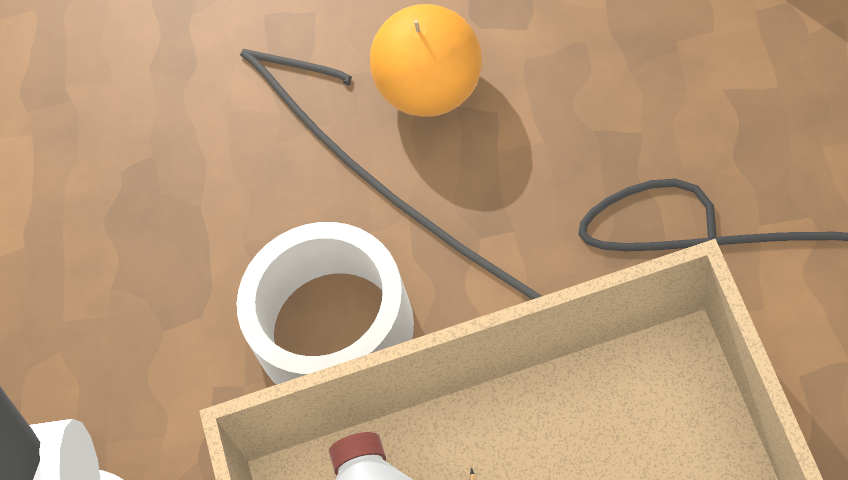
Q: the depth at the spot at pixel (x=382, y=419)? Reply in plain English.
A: Relative to the camera, the spot at pixel (x=382, y=419) sits at a depth of 0.899 metres.
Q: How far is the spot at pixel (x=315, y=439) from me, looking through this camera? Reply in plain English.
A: Measured from the camera, the spot at pixel (x=315, y=439) is 0.900 metres away.
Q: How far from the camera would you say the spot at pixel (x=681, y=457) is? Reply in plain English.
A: The spot at pixel (x=681, y=457) appears at a camera distance of 0.863 metres.
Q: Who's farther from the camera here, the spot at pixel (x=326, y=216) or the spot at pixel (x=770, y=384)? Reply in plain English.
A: Of the spot at pixel (x=326, y=216) and the spot at pixel (x=770, y=384), the more distant from the viewpoint is the spot at pixel (x=326, y=216).
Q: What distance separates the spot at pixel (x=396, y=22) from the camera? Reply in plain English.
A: Seen from the camera, the spot at pixel (x=396, y=22) lies at a depth of 0.955 metres.
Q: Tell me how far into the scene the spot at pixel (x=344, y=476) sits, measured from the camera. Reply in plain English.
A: The estimated depth of the spot at pixel (x=344, y=476) from the camera is 0.834 metres.
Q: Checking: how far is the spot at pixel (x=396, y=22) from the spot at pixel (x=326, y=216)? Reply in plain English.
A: The 3D distance between the spot at pixel (x=396, y=22) and the spot at pixel (x=326, y=216) comes to 0.130 metres.
